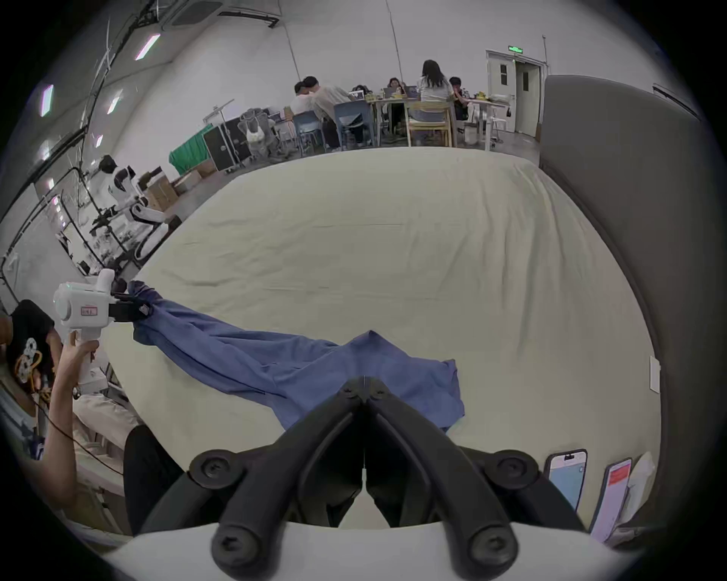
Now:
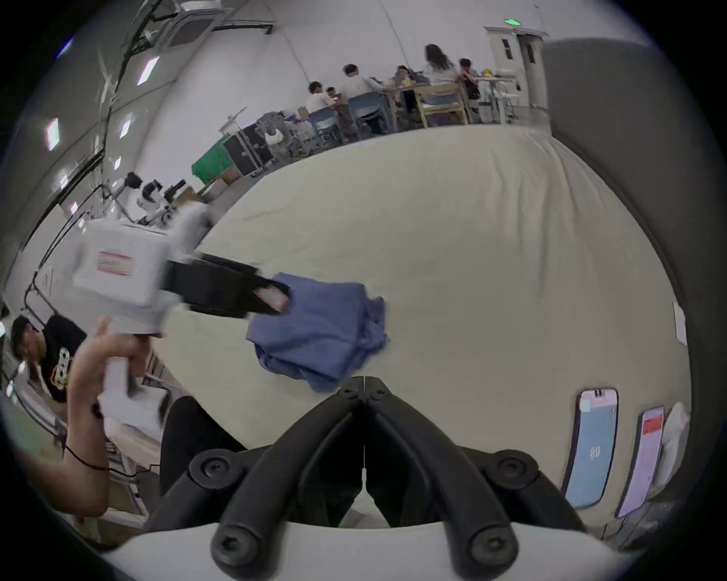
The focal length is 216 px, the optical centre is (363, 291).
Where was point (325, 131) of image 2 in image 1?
[307, 134]
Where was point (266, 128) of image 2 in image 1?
[249, 124]
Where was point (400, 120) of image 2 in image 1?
[384, 131]
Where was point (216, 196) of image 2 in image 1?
[189, 189]
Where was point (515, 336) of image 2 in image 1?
[492, 401]
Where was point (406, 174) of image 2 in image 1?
[386, 196]
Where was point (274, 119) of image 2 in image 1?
[258, 116]
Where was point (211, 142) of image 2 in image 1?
[193, 131]
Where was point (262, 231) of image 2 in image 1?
[226, 243]
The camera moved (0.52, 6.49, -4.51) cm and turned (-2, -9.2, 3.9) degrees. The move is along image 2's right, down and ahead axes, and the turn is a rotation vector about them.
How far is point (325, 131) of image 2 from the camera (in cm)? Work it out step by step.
Same point in image 1: (307, 134)
Lens distortion: too large to triangulate
Estimated depth: about 293.3 cm
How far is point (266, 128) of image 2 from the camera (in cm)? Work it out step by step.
Same point in image 1: (249, 124)
Lens distortion: too large to triangulate
Estimated depth: about 266.4 cm
